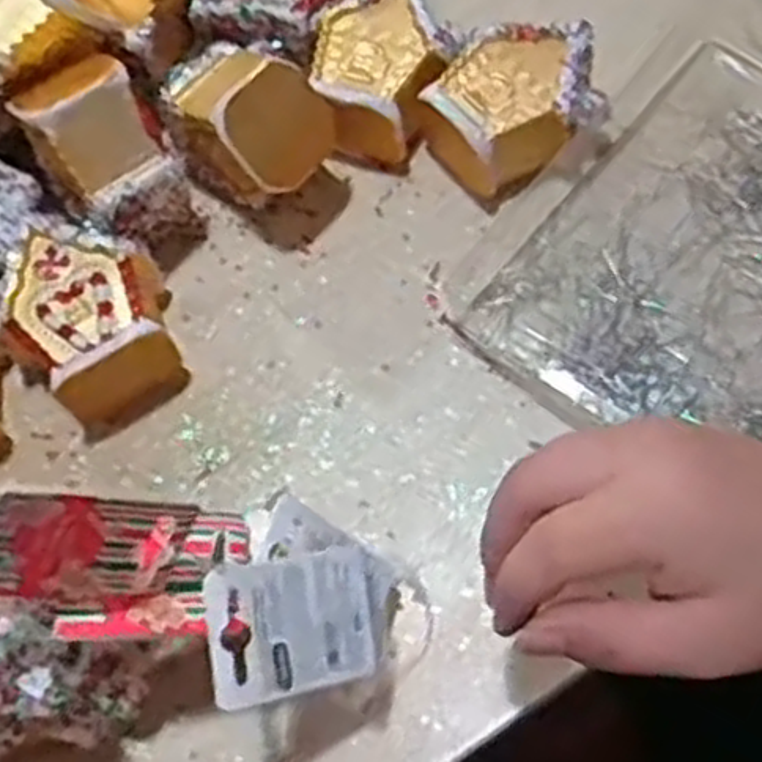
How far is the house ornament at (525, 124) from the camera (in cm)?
50.2
